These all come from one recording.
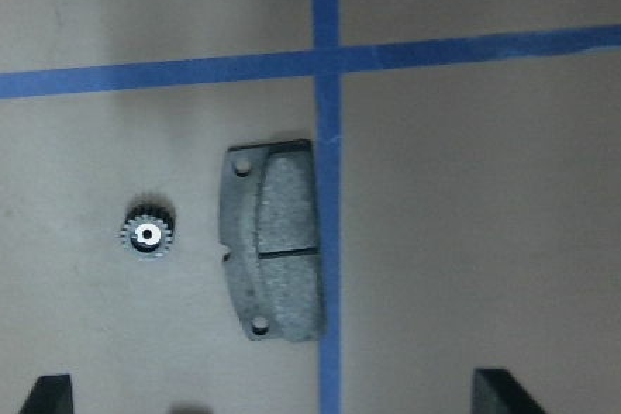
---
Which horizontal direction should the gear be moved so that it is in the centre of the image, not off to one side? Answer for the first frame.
right
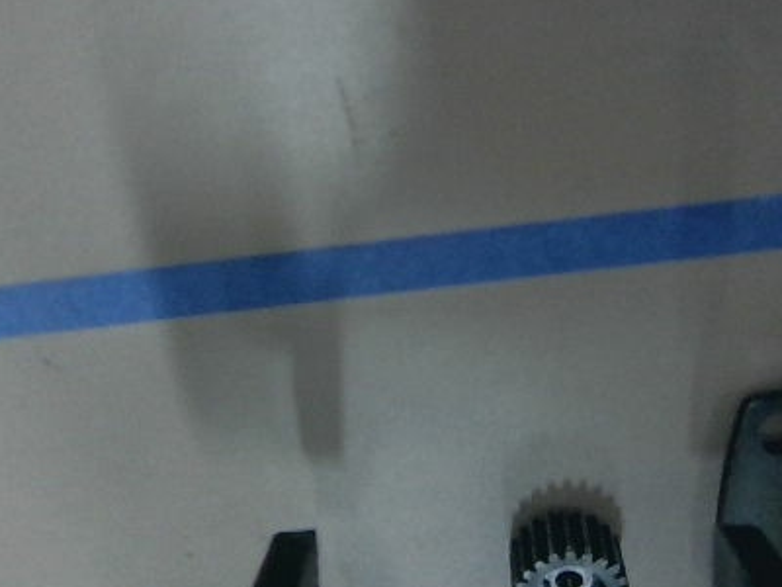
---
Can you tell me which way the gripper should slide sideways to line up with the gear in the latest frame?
right
